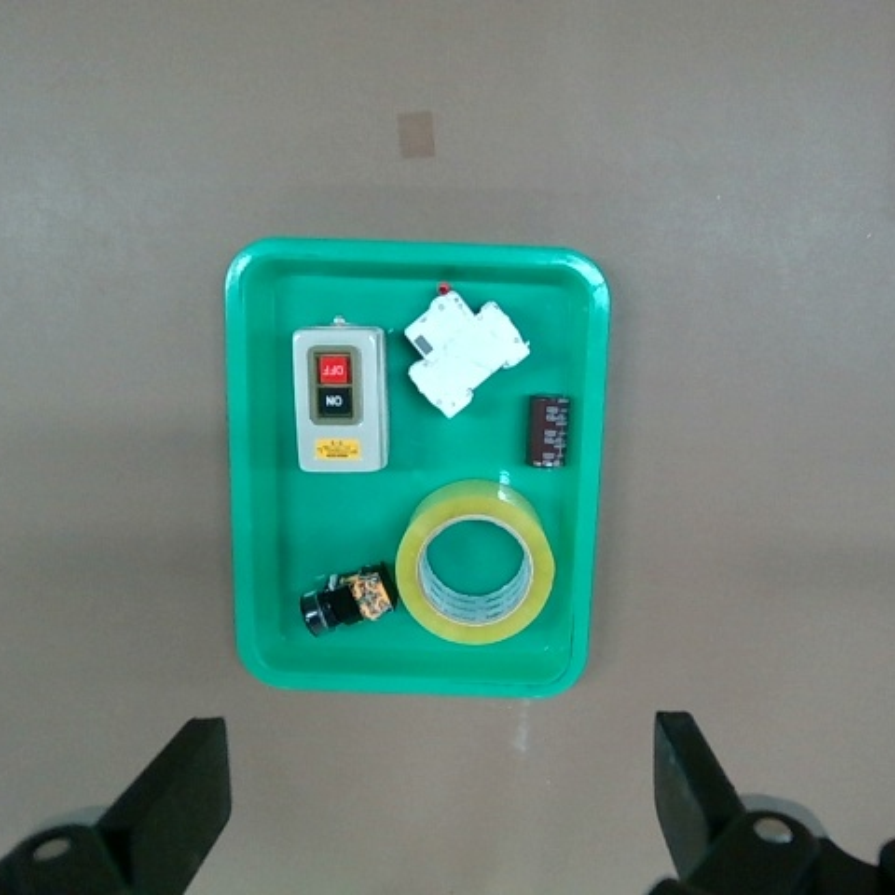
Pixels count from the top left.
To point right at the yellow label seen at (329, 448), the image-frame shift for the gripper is up.
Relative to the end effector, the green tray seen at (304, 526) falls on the left.
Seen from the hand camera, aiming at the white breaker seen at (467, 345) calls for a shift up.
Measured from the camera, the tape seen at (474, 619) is 20.4 inches away.
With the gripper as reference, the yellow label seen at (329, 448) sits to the left.
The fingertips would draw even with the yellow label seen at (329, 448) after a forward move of 12.9 inches.
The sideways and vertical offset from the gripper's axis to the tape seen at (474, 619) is 0.1 inches to the left and 3.4 inches down.
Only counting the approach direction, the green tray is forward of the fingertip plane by 15.1 inches.
